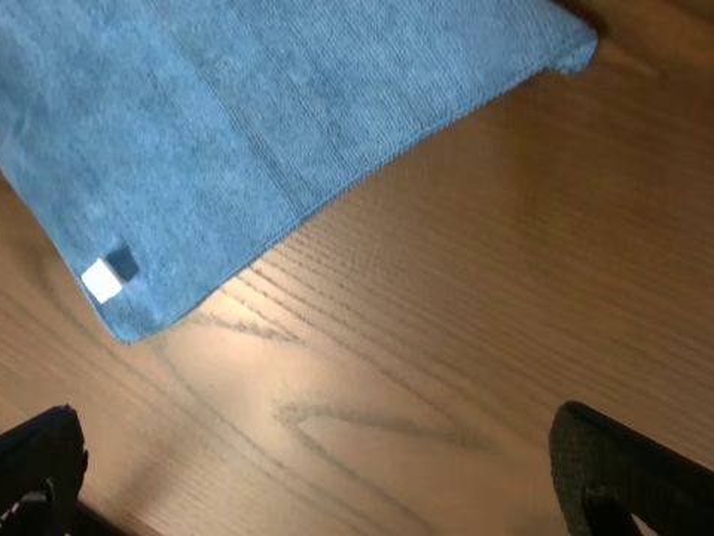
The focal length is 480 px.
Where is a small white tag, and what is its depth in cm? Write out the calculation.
Pixel: (101, 282)
Endpoints: (90, 266), (113, 295)
Size in the image = √((113 - 90)² + (295 - 266)²) = 37 px
Physical size ≈ 2.2 cm
Distance = focal length · physical size / size in the image = 480 · 2.2 / 37 = 28.5 cm
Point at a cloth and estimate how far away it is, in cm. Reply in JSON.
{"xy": [182, 119], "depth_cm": 24.8}
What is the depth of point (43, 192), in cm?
28.8
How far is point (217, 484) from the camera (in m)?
0.304
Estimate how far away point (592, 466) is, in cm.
8.1
